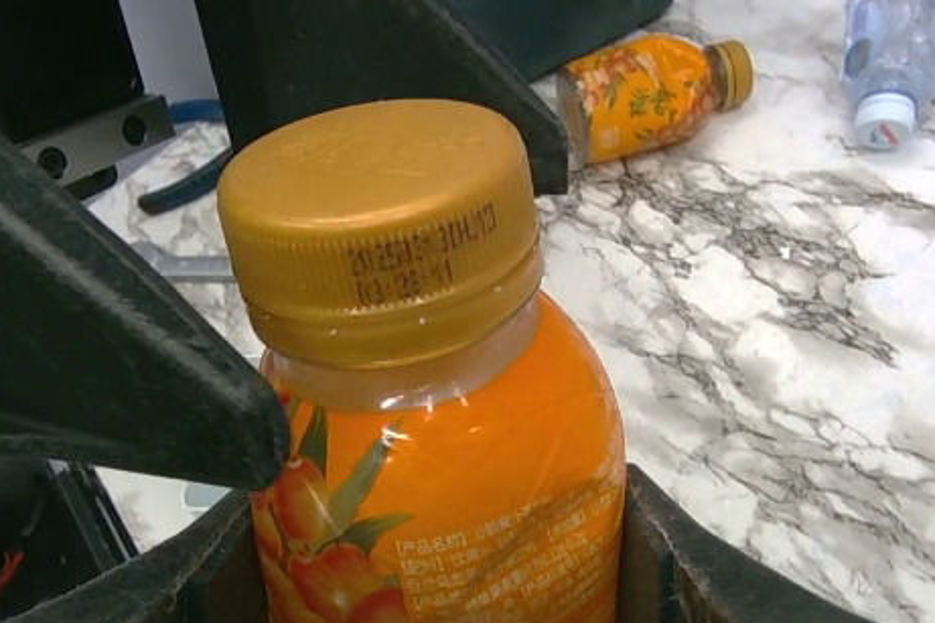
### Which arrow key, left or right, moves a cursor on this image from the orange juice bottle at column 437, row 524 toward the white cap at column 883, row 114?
Right

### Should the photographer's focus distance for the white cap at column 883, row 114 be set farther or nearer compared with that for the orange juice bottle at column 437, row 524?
Farther

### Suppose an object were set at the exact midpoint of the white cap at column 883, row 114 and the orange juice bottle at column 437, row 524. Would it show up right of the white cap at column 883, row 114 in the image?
No

